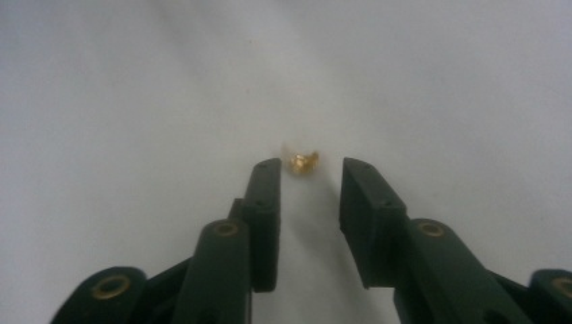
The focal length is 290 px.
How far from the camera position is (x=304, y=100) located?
131mm

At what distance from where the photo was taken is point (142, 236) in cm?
12.0

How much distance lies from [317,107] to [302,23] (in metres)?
0.044

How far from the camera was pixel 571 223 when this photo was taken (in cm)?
11.2

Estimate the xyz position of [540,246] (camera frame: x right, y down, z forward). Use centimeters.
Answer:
(9.7, 3.2, 11.0)

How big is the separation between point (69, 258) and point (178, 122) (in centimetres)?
7.2

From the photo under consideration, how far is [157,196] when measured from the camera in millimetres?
124

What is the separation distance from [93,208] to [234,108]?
0.074 metres

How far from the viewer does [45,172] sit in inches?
5.10

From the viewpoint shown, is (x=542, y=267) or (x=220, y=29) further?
(x=220, y=29)

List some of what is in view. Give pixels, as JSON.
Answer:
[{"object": "tiny gold ring", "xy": [302, 162]}]

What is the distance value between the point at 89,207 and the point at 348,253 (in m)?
0.110

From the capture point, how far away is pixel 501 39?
0.132 metres

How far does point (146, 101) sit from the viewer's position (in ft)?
0.443

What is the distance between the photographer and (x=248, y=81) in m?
0.135

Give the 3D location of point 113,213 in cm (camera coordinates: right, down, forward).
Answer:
(-7.2, 2.2, 12.3)

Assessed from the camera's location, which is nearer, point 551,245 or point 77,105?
point 551,245
